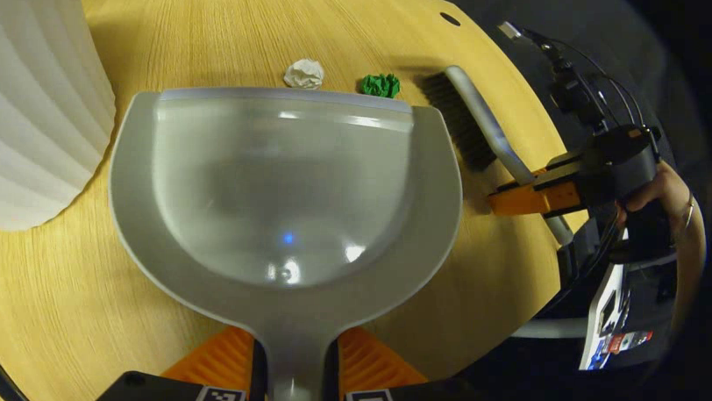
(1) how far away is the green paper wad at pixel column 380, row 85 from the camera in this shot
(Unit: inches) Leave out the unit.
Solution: 11.7
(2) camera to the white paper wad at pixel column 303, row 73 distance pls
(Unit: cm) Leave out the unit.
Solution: 24.9
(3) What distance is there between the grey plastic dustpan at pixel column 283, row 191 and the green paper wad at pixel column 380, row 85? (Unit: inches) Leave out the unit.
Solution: 8.2
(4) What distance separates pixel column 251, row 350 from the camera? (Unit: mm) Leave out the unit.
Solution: 96
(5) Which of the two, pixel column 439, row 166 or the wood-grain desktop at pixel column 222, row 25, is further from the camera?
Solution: wood-grain desktop at pixel column 222, row 25
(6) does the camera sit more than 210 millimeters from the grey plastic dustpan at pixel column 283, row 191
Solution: No
